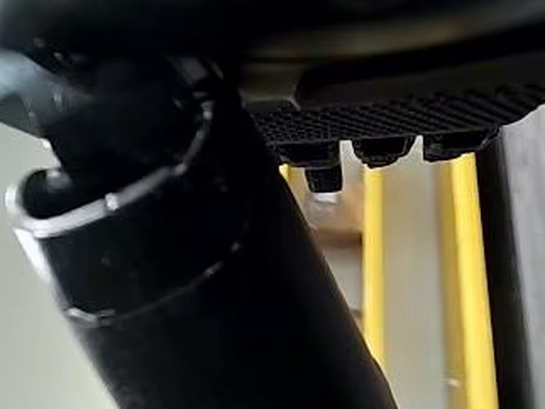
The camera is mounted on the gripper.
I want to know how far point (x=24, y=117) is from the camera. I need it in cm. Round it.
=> The depth is 6 cm.
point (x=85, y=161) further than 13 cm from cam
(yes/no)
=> no
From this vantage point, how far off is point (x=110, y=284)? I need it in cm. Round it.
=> Looks like 6 cm.
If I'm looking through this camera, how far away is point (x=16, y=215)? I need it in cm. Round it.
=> It's about 7 cm away.
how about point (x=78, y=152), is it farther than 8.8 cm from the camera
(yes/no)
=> no
